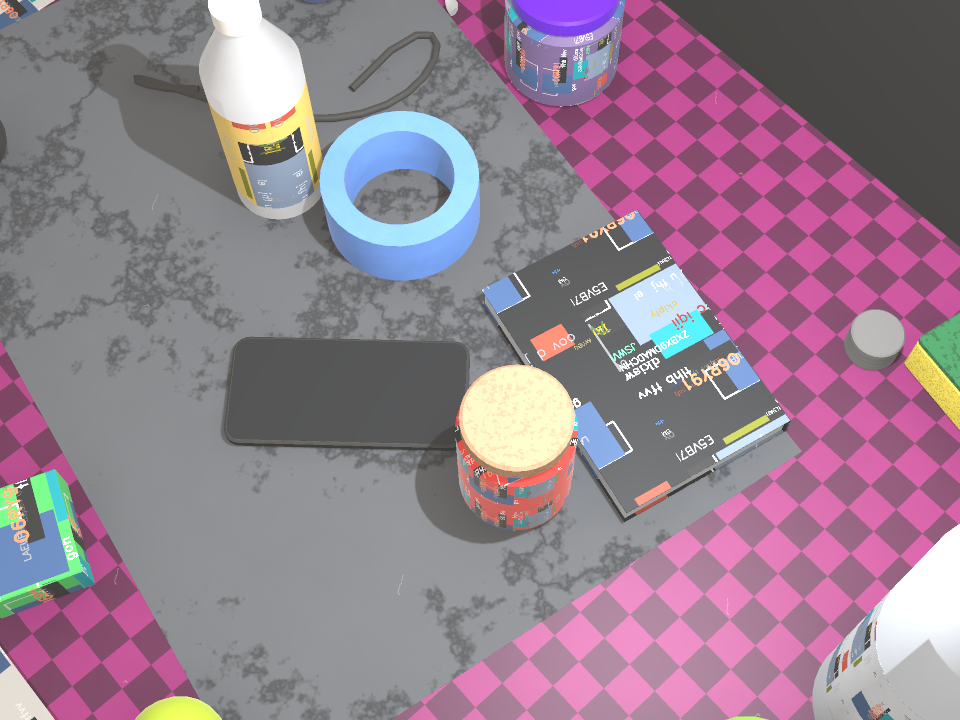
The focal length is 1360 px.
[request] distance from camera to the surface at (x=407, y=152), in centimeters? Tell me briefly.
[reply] Along the camera's viewing axis, the surface at (x=407, y=152) is 97 cm out.
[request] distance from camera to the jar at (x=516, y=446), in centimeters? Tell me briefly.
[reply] Along the camera's viewing axis, the jar at (x=516, y=446) is 78 cm out.
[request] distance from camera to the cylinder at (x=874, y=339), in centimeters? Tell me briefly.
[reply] Along the camera's viewing axis, the cylinder at (x=874, y=339) is 90 cm out.
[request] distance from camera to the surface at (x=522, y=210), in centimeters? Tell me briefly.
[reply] Along the camera's viewing axis, the surface at (x=522, y=210) is 97 cm out.
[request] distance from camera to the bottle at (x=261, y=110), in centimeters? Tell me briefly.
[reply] Along the camera's viewing axis, the bottle at (x=261, y=110) is 86 cm out.
